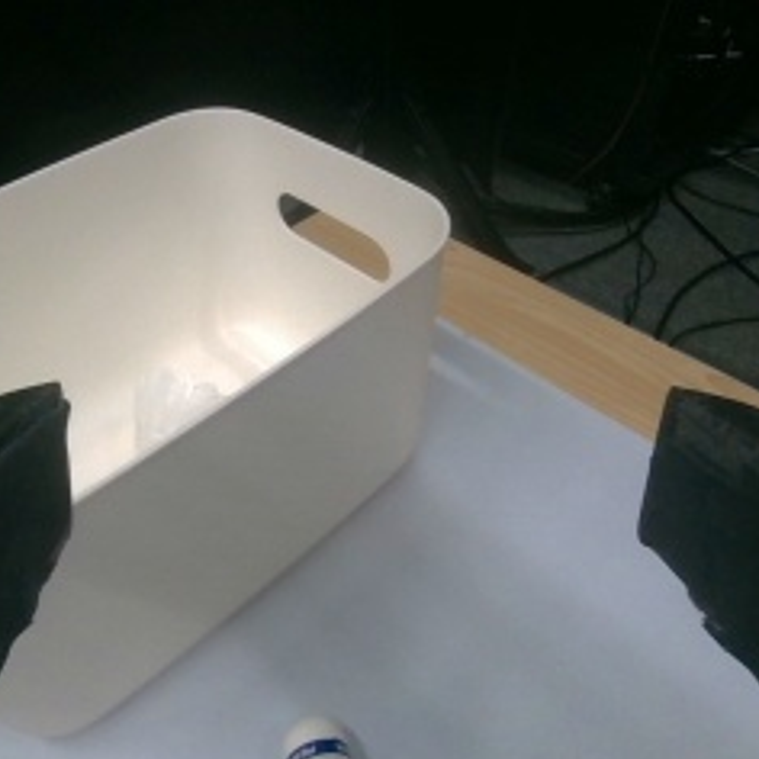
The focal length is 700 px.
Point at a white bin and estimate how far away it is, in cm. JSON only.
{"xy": [123, 274], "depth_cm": 39.8}
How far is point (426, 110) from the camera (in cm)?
148.2
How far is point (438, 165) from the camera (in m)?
1.50
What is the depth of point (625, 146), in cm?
138.3
